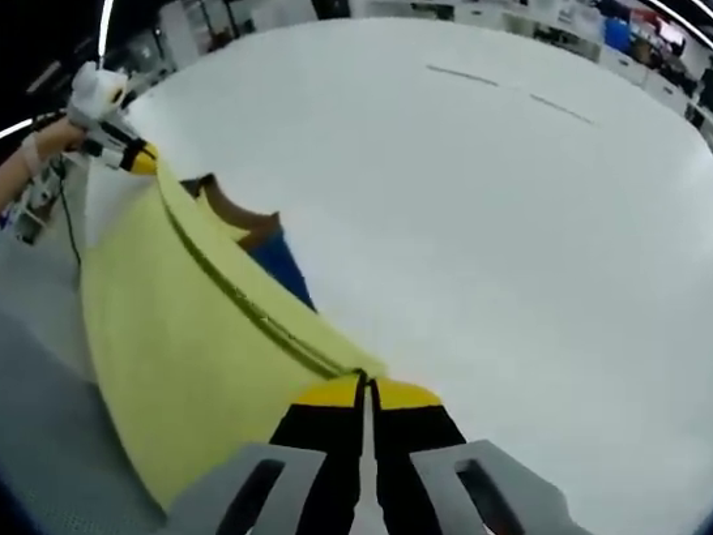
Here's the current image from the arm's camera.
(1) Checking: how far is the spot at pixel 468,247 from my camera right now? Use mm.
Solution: It's 170 mm away.
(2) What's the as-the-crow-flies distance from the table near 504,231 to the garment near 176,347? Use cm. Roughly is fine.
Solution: 24 cm
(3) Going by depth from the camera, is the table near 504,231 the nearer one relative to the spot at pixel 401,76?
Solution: Yes.
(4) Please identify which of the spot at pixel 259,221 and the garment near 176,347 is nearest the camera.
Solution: The nearer one is the garment near 176,347.
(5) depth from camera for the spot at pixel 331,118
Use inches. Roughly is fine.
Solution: The depth is 11 in.
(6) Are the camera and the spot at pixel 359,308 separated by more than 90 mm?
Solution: Yes.
